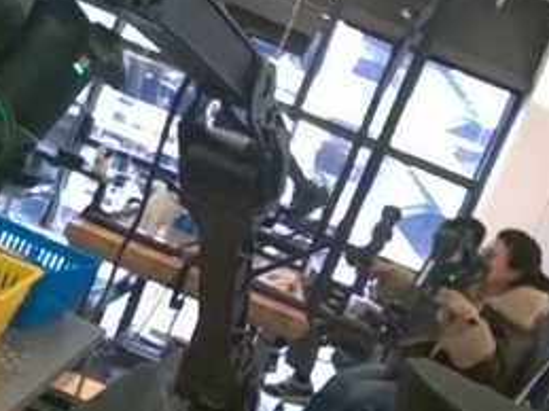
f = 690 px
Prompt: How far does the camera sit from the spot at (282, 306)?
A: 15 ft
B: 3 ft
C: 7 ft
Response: C

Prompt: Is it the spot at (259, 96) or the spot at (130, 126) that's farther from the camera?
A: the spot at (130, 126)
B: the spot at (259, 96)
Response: A

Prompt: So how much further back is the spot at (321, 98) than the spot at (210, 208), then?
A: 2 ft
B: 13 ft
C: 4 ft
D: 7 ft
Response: B

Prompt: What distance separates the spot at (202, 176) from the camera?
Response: 2 ft.

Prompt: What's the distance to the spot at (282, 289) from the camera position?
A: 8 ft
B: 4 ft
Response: A

